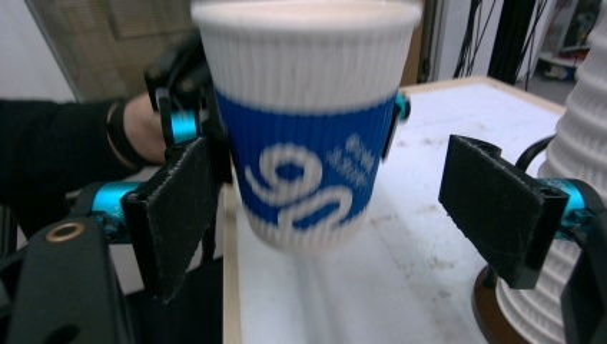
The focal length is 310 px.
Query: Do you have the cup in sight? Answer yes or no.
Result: Yes
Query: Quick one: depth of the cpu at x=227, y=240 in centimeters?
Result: Not in view
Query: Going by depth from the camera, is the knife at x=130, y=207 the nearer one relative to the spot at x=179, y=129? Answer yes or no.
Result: Not in view
